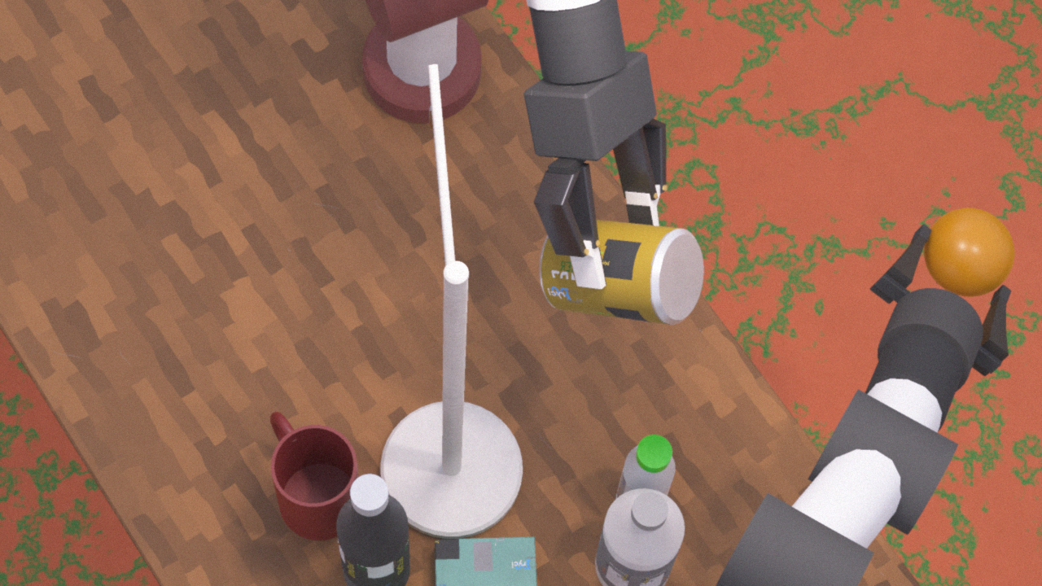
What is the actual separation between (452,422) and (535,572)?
178 millimetres

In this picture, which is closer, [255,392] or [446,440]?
[446,440]

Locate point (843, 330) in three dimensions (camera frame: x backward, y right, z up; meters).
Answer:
(-2.785, 0.418, -0.048)

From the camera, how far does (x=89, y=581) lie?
2.621m

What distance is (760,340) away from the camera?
9.105 ft

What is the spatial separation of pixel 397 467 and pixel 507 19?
1.137 metres

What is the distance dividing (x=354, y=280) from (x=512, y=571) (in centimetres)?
32.7

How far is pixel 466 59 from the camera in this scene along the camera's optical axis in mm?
2083

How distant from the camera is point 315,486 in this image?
1.944m

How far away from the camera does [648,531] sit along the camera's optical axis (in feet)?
5.866

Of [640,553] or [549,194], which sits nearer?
[549,194]

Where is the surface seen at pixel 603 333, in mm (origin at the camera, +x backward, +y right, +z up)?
(-2016, 78, -38)

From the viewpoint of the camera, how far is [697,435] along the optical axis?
6.498ft

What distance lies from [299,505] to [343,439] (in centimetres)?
6.9

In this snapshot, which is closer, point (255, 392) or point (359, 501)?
point (359, 501)

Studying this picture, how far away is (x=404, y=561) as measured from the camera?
1847mm

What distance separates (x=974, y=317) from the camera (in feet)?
5.985
